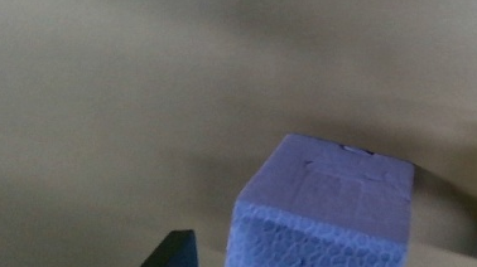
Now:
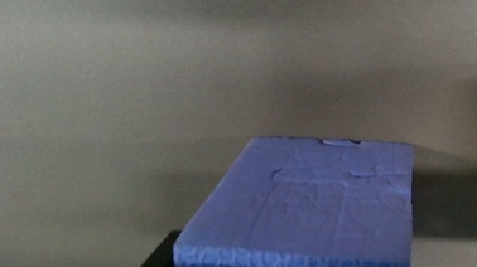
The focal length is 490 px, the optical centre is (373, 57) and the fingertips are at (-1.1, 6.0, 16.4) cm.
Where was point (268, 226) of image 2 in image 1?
[305, 200]
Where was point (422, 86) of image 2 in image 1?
[425, 119]
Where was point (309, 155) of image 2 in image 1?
[334, 155]
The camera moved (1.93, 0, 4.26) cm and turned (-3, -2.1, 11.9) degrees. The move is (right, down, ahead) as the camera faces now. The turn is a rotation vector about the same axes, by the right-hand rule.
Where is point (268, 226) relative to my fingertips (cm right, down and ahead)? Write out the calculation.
Same point in image 1: (305, 200)
Lens distortion: small
Without the rotation = (305, 200) rotated by (3, 2.1, -11.9) degrees = (352, 181)
Disparity in x = 352 - 268 = 84 px
Pixels from centre = 352 - 373 = -21 px
Depth = (focal length × move right - pixels from centre × move ahead) / disparity = (490 × 1.93 - (-21) × 4.26) / 84 = (945.7 - (-89.46)) / 84 = 1035.16 / 84 = 12.3 cm
Right of the camera = (x - centre x) × depth / focal length = (268 - 373) × 12.3 / 490 = -2.6 cm
Down from the camera = (y - centre y) × depth / focal length = (226 - 57) × 12.3 / 490 = 4.2 cm
From the fingertips = (right, down, depth) - fingertips = (-2.6, 4.2, 12.3) - (-1.1, 6.0, 16.4) = (-1.5, -1.8, -4.1) cm
Is that point where the fingertips would close? no
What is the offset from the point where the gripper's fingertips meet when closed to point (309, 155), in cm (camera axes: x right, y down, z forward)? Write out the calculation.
Same point in image 1: (334, 155)
Lens distortion: small
Without the rotation = (334, 155) rotated by (3, 2.1, -11.9) degrees = (370, 133)
Disparity in x = 370 - 309 = 61 px
Pixels from centre = 370 - 373 = -3 px
Depth = (focal length × move right - pixels from centre × move ahead) / disparity = (490 × 1.93 - (-3) × 4.26) / 61 = (945.7 - (-12.78)) / 61 = 958.48 / 61 = 15.7 cm
Right of the camera = (x - centre x) × depth / focal length = (309 - 373) × 15.7 / 490 = -2.1 cm
Down from the camera = (y - centre y) × depth / focal length = (155 - 57) × 15.7 / 490 = 3.1 cm
From the fingertips = (right, down, depth) - fingertips = (-2.1, 3.1, 15.7) - (-1.1, 6.0, 16.4) = (-1.0, -2.9, -0.7) cm
Is that point where the fingertips would close? no
